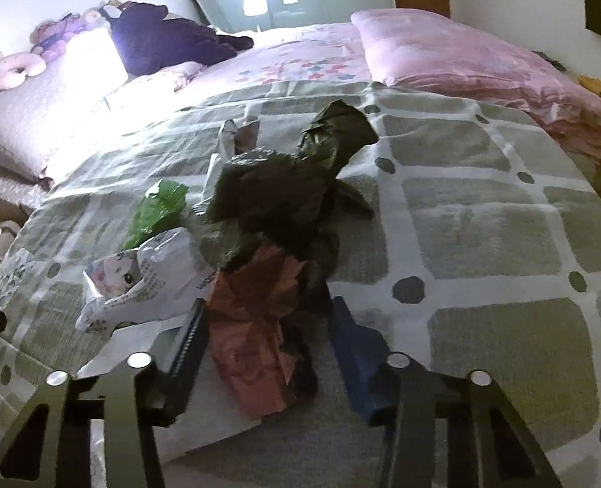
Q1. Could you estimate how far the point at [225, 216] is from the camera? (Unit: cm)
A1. Around 12.8 centimeters.

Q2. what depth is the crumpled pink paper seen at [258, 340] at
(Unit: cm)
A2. Its depth is about 10.2 centimeters.

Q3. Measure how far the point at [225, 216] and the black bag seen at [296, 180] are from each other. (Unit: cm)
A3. Around 3.6 centimeters, point to point.

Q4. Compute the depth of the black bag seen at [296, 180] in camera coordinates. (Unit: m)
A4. 0.132 meters, roughly.

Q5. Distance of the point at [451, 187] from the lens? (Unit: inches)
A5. Estimated at 7.0 inches.

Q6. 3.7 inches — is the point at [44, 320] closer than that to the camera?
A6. No.

